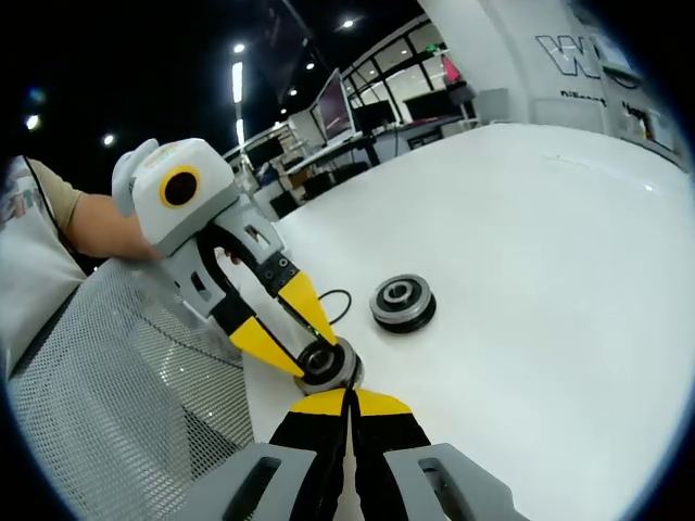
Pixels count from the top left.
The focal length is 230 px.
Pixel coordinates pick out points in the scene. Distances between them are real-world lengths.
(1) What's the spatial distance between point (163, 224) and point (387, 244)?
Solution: 21.1 cm
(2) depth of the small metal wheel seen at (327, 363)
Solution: 13.0 cm
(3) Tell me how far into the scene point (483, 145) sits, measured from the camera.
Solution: 45.5 cm
